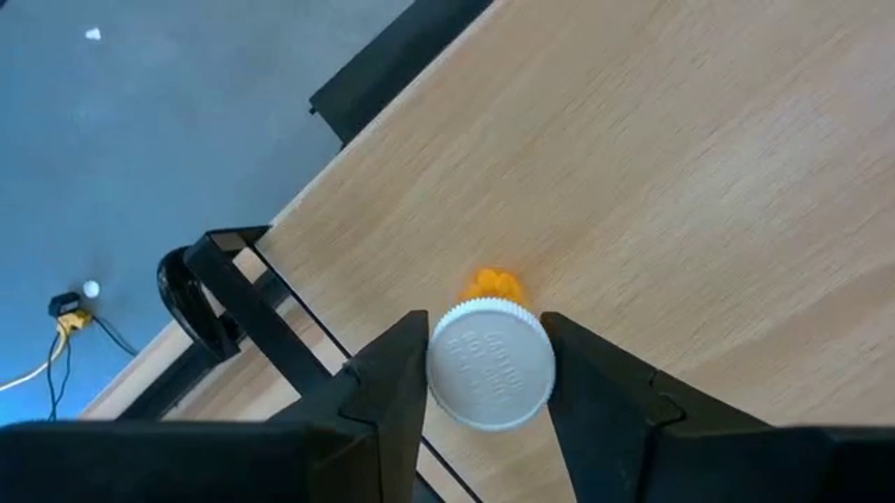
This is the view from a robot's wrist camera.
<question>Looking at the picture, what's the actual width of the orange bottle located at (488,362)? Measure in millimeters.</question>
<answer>Close to 27 mm.</answer>
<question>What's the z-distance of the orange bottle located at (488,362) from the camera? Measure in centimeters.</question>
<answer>9.0 cm.</answer>
